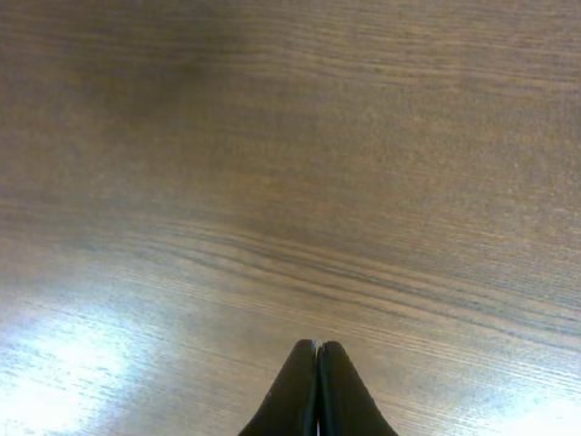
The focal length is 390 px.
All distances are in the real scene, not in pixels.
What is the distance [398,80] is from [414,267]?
140 millimetres

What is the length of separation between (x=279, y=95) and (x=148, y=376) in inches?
10.40

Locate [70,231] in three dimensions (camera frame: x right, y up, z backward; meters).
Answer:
(-0.200, -0.013, -0.371)

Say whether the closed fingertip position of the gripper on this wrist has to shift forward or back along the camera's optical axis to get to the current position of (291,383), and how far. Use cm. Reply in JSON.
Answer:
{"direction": "back", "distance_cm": 2.4}

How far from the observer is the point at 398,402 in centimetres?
29.0

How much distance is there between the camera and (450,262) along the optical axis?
279mm

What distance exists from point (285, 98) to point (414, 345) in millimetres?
215

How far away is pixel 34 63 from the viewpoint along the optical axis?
15.06 inches

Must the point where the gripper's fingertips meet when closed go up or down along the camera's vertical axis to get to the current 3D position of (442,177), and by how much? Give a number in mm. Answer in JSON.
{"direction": "up", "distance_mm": 64}

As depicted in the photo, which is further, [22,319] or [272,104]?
[22,319]

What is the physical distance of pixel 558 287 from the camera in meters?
0.259

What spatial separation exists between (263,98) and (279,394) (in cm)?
28.4

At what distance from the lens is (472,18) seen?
0.275 metres

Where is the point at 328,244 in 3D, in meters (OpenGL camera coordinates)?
(0.030, -0.020, -0.305)

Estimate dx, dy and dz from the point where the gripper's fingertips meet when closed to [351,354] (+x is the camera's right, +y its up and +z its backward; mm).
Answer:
(41, -70, -205)

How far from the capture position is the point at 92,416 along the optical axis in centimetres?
36.5

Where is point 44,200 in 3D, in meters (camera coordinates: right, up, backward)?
(-0.228, 0.016, -0.379)

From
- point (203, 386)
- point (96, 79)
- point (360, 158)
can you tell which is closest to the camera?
point (360, 158)

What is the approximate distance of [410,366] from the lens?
0.287 meters

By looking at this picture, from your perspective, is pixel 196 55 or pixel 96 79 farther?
pixel 96 79

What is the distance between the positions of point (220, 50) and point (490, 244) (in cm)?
26.3

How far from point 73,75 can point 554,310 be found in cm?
44.3

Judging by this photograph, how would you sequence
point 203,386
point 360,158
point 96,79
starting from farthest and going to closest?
point 96,79
point 203,386
point 360,158

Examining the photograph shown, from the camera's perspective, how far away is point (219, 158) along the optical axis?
13.01 inches

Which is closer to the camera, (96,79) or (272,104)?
(272,104)

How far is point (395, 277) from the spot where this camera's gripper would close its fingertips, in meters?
0.209

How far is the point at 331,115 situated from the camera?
305 mm
